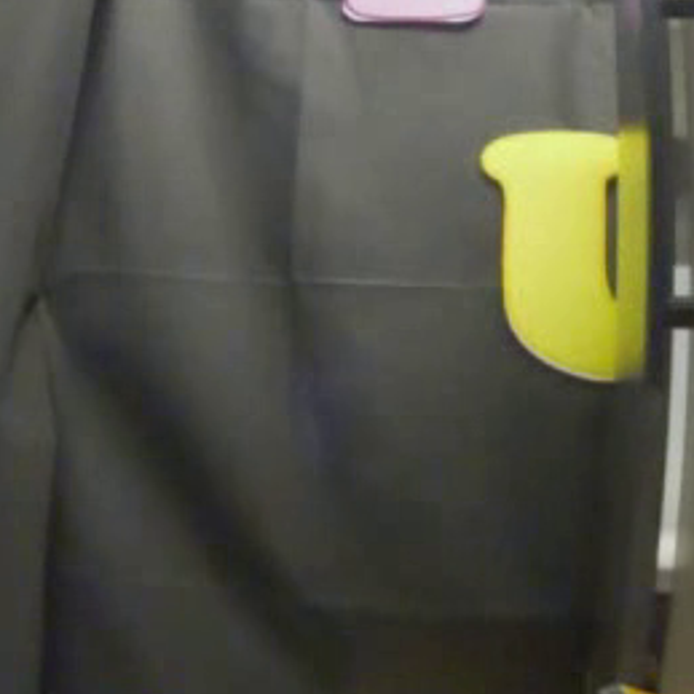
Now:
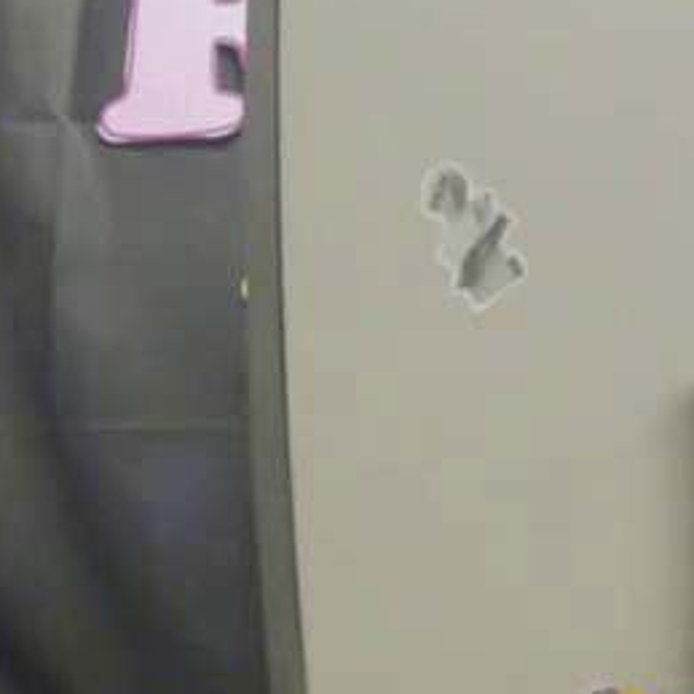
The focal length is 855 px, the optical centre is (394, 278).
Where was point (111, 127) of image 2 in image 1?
[355, 7]
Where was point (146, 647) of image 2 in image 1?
[359, 502]
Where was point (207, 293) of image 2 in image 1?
[450, 162]
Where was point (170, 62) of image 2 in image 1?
out of view
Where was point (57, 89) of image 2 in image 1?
out of view
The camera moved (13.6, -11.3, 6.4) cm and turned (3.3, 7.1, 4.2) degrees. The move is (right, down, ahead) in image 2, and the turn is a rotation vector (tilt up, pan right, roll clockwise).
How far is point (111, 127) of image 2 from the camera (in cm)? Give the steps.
In image 1: (355, 7)
Lens distortion: too large to triangulate
Depth by eye: about 97.0 cm
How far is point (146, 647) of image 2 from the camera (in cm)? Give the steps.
In image 1: (359, 502)
Lens distortion: too large to triangulate
Depth by eye: about 81.4 cm
